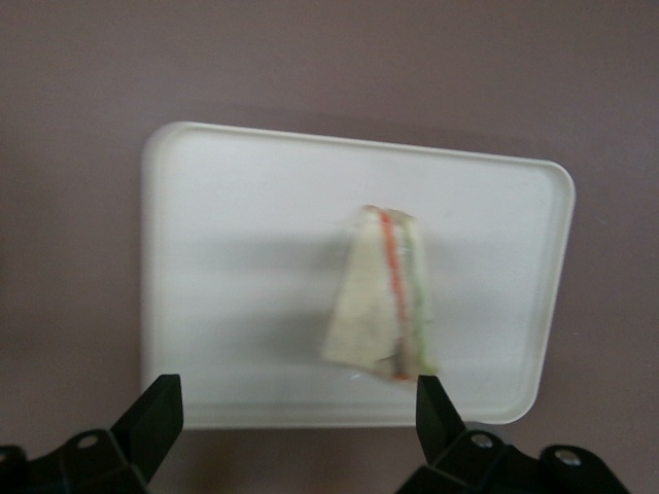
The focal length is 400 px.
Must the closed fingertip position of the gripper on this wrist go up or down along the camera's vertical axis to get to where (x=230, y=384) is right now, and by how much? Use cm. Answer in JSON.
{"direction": "down", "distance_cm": 6.9}

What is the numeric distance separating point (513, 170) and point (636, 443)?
13.96 inches

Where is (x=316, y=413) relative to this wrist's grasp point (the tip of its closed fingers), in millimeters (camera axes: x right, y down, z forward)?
(-3, 103, 221)

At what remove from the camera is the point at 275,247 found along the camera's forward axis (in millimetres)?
350

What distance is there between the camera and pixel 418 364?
0.363 m

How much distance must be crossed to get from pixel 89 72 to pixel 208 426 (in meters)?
0.316

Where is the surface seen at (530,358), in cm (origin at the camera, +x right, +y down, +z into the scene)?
(20.6, 11.0, 41.1)

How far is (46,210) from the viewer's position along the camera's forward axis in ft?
1.046

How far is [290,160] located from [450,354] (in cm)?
24.3

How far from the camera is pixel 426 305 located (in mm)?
382

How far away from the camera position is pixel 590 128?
0.377m

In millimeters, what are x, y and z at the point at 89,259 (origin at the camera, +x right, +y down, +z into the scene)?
(-202, 6, 330)

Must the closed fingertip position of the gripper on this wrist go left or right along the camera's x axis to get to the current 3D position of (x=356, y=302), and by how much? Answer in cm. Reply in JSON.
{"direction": "right", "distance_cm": 3.3}

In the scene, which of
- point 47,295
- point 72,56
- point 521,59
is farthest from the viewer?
point 521,59

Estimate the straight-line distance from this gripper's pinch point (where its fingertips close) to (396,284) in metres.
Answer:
0.185

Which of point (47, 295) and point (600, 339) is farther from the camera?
point (600, 339)

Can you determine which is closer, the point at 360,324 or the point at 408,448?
the point at 360,324

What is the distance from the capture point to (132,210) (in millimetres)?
329

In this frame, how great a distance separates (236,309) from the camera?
35.4cm

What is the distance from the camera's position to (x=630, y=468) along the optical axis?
0.460m

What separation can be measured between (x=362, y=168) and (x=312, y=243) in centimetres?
7.9

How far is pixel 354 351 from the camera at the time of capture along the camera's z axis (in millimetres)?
344

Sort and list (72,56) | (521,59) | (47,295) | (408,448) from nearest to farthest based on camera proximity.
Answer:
(72,56) → (47,295) → (521,59) → (408,448)

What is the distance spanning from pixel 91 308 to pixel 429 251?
0.302 m

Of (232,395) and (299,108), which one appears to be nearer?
(299,108)

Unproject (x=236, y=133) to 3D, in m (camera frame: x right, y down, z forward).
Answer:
(-0.079, -0.098, 0.328)

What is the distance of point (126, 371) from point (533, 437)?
1.379ft
